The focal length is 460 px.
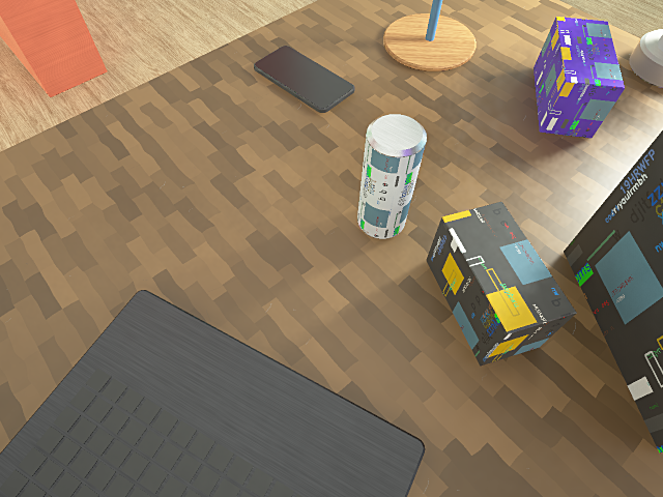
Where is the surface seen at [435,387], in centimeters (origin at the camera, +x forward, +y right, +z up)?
(42.0, 9.4, -12.6)

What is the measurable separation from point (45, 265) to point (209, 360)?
22.2 cm

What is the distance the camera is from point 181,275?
478 mm

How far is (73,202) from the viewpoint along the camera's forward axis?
0.529 m

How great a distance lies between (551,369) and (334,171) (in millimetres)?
314

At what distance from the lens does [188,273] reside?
0.480 m

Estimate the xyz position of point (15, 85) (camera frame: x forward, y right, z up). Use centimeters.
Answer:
(180.4, -126.7, 65.3)

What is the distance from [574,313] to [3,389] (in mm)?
501

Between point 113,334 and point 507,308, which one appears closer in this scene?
point 507,308

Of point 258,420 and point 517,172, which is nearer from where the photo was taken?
point 258,420

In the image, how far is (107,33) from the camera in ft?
6.558

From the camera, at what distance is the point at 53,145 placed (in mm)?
578

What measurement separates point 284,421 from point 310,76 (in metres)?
0.465

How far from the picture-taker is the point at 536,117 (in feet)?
2.022

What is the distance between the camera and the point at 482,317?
1.319 ft

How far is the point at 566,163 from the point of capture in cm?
57.3
